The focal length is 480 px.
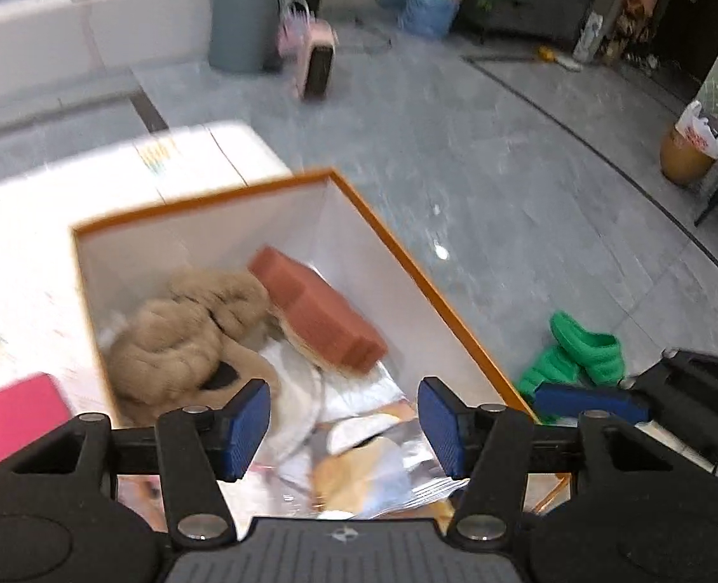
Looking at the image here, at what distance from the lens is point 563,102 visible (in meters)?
2.12

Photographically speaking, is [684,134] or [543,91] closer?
[684,134]

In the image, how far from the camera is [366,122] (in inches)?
58.18

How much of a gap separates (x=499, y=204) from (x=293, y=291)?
45.13 inches

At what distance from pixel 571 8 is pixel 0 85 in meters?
3.33

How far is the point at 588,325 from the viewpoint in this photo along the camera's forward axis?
3.583 feet

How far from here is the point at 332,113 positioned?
4.802 feet

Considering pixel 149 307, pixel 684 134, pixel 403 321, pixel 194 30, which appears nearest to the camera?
pixel 149 307

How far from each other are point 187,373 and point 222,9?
5.008ft

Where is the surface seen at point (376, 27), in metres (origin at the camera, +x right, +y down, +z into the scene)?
(0.097, -1.353, 2.189)

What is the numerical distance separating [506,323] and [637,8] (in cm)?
427.5

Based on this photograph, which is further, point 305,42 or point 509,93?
point 509,93

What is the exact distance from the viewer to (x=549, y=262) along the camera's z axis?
1.21m

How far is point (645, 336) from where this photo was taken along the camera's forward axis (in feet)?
3.65

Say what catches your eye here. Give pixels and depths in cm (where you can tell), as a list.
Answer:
- orange-rimmed white box (400, 258)
- red-brown sponge block (324, 315): 29.6 cm
- snack bag (375, 455)
- small heater (318, 61): 135.4 cm
- grey bin (248, 17): 136.8 cm

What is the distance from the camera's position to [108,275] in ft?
1.00

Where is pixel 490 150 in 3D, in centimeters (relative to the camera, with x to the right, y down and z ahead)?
(45.5, -48.3, 155.1)

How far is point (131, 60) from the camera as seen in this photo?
4.614 ft
